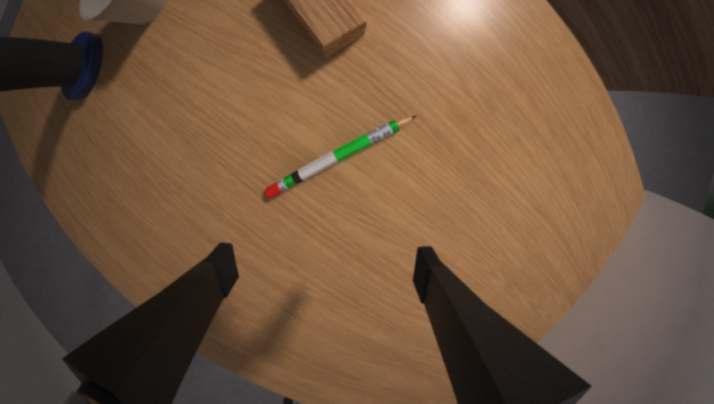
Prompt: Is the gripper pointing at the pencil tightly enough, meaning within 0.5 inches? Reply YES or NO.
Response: NO

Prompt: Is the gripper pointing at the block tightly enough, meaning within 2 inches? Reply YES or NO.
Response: NO

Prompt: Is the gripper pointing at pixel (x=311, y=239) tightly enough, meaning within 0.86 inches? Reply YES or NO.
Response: NO

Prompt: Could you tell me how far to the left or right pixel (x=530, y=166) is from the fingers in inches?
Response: right 8.0 inches

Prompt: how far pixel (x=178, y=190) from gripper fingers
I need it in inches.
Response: 8.0 inches

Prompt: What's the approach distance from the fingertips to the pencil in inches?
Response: 4.5 inches

